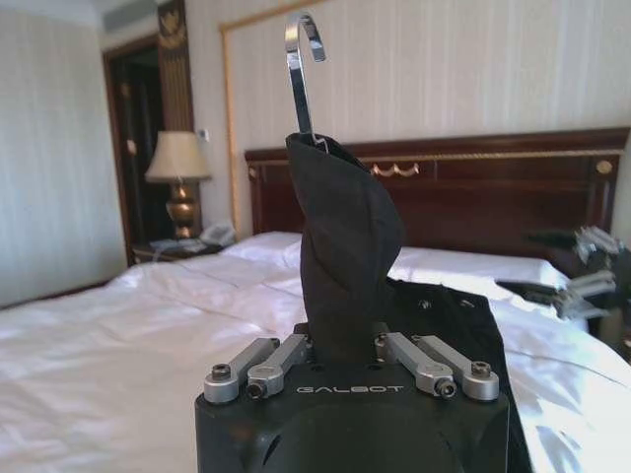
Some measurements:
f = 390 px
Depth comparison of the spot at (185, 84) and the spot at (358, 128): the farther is the spot at (185, 84).
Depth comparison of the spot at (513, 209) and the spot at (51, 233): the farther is the spot at (51, 233).
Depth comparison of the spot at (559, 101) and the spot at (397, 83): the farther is the spot at (397, 83).
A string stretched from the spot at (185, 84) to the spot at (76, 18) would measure 135 cm.
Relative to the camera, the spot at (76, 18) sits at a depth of 322 cm.
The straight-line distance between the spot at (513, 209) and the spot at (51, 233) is 344 cm.
